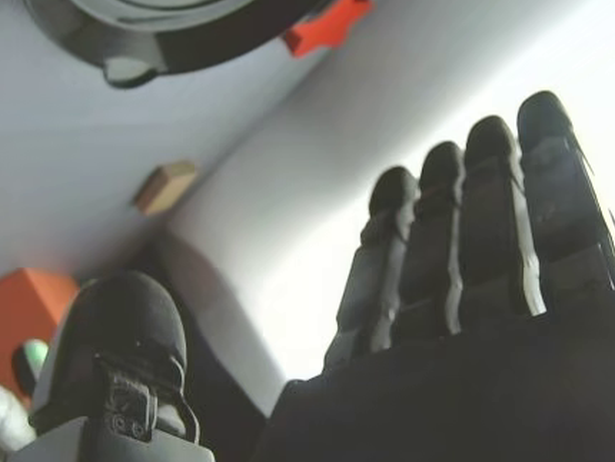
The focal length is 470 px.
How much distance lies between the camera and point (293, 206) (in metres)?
0.51

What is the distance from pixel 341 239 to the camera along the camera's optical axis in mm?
499

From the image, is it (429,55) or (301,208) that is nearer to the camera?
(429,55)

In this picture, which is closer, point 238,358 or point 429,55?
point 429,55

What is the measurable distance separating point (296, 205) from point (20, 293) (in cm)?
26.5

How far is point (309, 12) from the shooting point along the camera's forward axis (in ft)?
0.94

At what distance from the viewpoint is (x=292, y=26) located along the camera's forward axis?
0.29 m

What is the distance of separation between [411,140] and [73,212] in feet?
0.95

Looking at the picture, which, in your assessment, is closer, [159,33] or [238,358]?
[159,33]

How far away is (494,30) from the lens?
350 millimetres

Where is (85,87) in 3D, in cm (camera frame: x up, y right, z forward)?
(7.6, -11.7, 28.0)

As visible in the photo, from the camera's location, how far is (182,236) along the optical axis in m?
0.59

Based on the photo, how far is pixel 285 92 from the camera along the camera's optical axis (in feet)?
1.43

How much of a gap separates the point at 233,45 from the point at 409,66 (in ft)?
0.54

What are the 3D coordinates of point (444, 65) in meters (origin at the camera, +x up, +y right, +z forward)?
(0.133, 0.110, 0.377)

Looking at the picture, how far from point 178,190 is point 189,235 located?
0.388 feet

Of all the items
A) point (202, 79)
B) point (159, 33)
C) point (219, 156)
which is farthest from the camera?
point (219, 156)

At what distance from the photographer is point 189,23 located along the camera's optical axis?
0.878ft

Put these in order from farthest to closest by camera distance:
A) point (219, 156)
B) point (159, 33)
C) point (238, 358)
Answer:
1. point (238, 358)
2. point (219, 156)
3. point (159, 33)

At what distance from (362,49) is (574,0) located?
16.3 cm

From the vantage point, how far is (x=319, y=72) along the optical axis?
425 millimetres

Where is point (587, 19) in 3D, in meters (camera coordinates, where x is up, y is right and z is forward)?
(0.153, 0.200, 0.322)

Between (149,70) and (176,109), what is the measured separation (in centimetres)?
9.7
